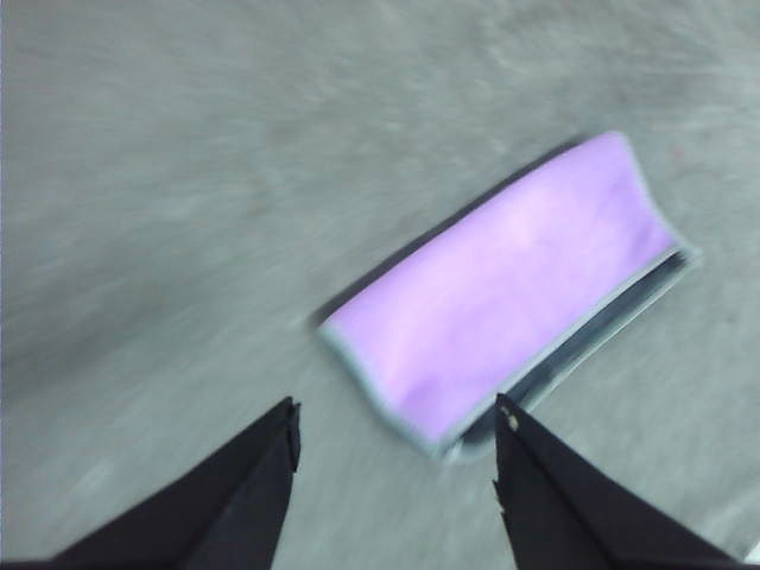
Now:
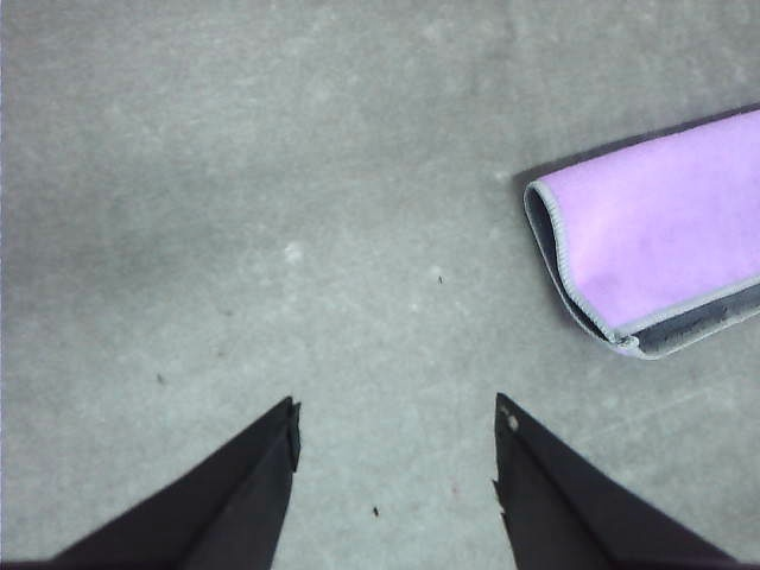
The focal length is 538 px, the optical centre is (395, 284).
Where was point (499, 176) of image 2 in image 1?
[293, 323]
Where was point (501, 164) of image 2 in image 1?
[292, 312]
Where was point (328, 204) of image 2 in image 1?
[118, 419]
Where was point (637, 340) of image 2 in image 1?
[462, 441]
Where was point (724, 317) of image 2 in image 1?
[552, 377]
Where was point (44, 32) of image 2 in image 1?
out of view
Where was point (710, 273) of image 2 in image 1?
[522, 343]
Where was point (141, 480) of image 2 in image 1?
out of view
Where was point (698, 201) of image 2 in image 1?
[489, 281]
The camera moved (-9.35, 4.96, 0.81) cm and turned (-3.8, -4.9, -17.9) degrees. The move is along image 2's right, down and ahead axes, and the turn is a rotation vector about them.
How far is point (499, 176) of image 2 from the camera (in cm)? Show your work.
In image 1: (293, 323)
Lens distortion: small
Without the rotation = (293, 323) rotated by (3.8, 4.9, 17.9) degrees = (338, 262)
Disparity in x = 338 - 499 = -161 px
Pixels from centre = 338 - 395 = -57 px
Depth = (focal length · move right - pixels from centre · move ahead) / disparity = (538 · (-9.35) - (-57) · 0.81) / (-161) = (-5030.3 - (-46.17)) / (-161) = -4984.13 / (-161) = 31.0 cm
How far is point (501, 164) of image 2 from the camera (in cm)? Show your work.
In image 1: (292, 312)
Lens distortion: small
Without the rotation = (292, 312) rotated by (3.8, 4.9, 17.9) degrees = (340, 251)
Disparity in x = 340 - 501 = -161 px
Pixels from centre = 340 - 395 = -55 px
Depth = (focal length · move right - pixels from centre · move ahead) / disparity = (538 · (-9.35) - (-55) · 0.81) / (-161) = (-5030.3 - (-44.55)) / (-161) = -4985.75 / (-161) = 31.0 cm
